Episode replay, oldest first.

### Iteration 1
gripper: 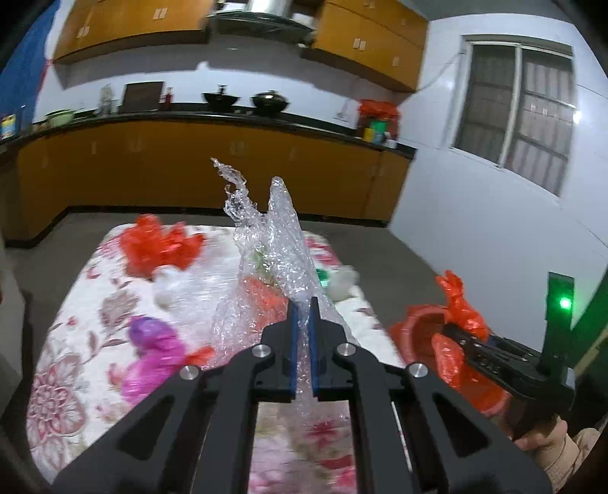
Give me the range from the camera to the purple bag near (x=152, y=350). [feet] 0.6
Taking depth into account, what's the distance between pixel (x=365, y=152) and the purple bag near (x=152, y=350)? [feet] 6.3

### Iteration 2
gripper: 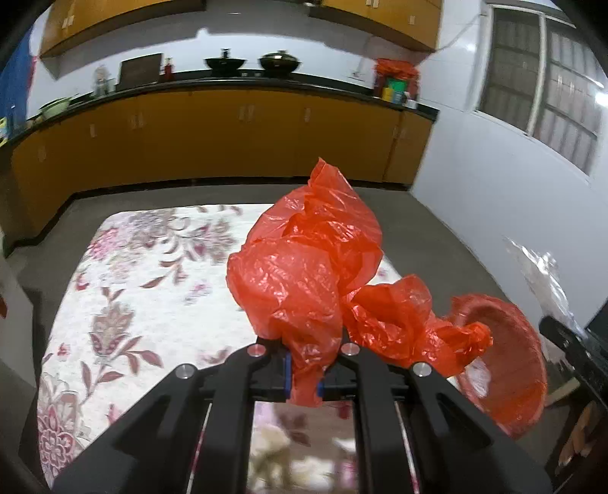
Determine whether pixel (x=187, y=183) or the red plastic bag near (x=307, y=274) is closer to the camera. red plastic bag near (x=307, y=274)
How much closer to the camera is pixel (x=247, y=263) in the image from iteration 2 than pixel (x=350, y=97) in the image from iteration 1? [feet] 6.1
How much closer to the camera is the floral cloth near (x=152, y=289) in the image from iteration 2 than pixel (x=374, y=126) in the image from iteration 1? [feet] 5.6
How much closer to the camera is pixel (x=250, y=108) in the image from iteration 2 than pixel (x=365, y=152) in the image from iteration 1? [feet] 1.6
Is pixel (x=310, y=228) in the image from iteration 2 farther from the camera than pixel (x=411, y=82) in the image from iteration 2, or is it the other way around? pixel (x=411, y=82) in the image from iteration 2
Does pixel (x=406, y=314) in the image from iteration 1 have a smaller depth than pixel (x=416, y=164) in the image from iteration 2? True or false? true
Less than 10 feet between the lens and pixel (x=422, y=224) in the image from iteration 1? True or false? true
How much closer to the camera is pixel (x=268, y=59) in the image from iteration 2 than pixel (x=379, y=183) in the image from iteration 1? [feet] 2.4
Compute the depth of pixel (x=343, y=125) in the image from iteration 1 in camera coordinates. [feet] 6.9
